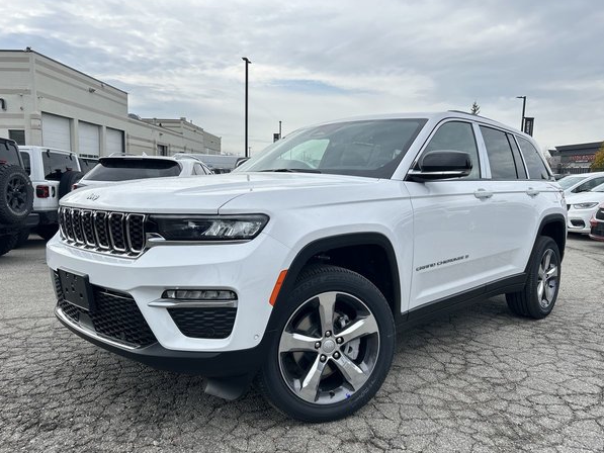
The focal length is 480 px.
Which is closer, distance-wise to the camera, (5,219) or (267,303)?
(267,303)

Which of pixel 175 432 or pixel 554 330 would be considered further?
pixel 554 330

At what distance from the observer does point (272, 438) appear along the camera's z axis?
8.04ft

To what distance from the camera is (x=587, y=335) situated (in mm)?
4210

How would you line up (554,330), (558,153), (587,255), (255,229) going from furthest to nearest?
(558,153)
(587,255)
(554,330)
(255,229)

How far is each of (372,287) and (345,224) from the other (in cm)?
41

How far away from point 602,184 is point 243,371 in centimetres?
1228

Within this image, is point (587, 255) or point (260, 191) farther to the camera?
point (587, 255)

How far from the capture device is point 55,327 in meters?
4.14

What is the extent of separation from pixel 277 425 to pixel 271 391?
310 mm

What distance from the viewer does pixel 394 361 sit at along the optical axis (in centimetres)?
348

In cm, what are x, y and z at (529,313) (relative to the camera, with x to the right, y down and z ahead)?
(218, 84, 458)

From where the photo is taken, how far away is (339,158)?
11.3ft

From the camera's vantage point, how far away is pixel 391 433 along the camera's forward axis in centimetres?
252

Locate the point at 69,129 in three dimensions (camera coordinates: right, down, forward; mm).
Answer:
(-13067, -5422, 27067)

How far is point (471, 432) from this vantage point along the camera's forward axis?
8.36 ft

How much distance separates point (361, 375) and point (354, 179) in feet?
3.76

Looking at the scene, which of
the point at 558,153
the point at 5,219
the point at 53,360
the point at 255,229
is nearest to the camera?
the point at 255,229

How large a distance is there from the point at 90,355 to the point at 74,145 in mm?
26833

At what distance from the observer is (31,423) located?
257 cm

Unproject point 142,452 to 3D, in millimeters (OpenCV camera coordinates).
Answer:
(-773, 1094, 2309)

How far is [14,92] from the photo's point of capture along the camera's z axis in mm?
23317

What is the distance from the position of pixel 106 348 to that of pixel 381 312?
148 cm
